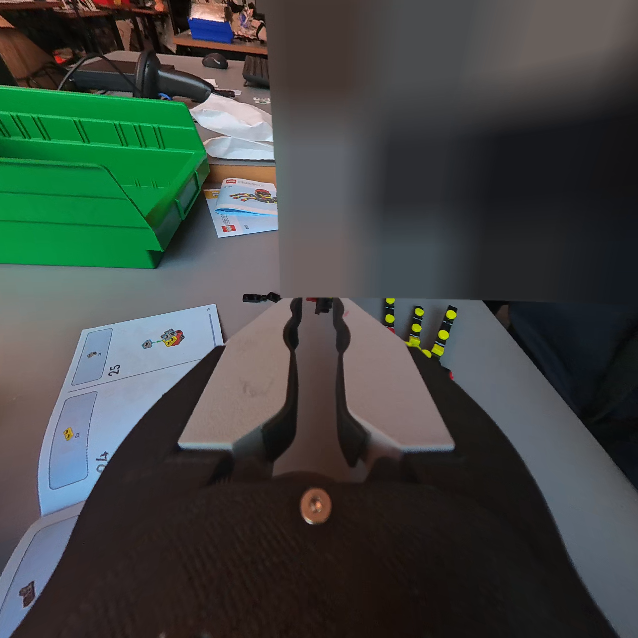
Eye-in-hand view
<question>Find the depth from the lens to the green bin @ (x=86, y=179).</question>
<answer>Around 19.7 centimetres.</answer>
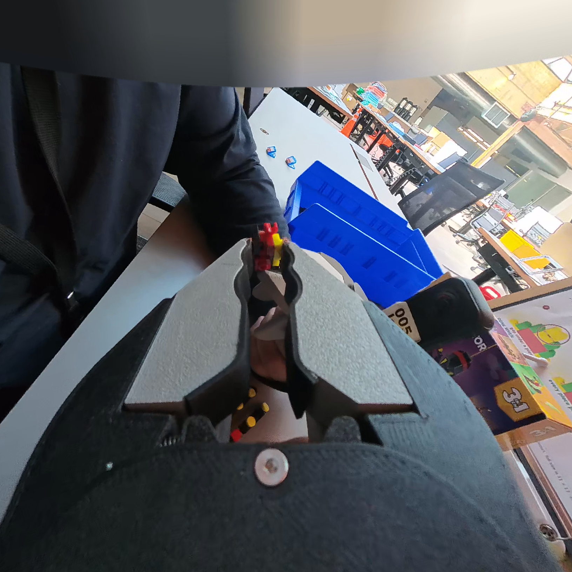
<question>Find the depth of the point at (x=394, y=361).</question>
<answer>Around 7.7 centimetres.</answer>
